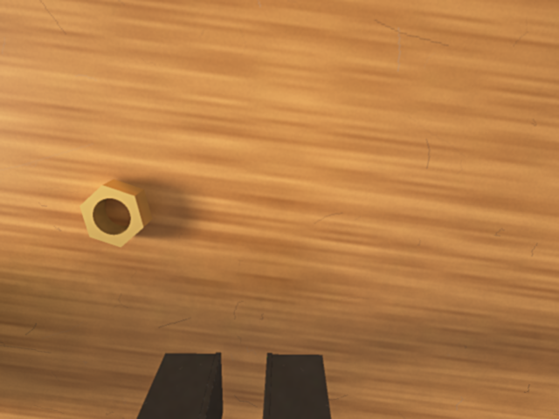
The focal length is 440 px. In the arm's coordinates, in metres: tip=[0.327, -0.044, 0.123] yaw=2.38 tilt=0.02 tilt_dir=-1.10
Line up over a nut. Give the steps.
Nut: at (101, 220)
Spot straight below the gripper: (253, 330)
Gap right in the picture ~ -0.044 m
Gap up in the picture ~ 0.037 m
Picture right, in the arm's axes = (cos(yaw), sin(yaw)) = (cos(2.38), sin(2.38)) = (-0.724, 0.690)
Picture up, in the arm's axes = (-sin(yaw), cos(yaw)) = (-0.690, -0.724)
Move = gap right * picture right + gap up * picture up = -0.044 * (-0.724, 0.690) + 0.037 * (-0.690, -0.724) = (0.006, -0.057) m
Target = tip + move = (0.327, -0.044) + (0.006, -0.057) = (0.333, -0.101) m
Length of the move = sqrt(0.006**2 + (-0.057)**2) = 0.057 m
Lined up before the move (within 0.02 m)? 0.057 >= 0.02, so no
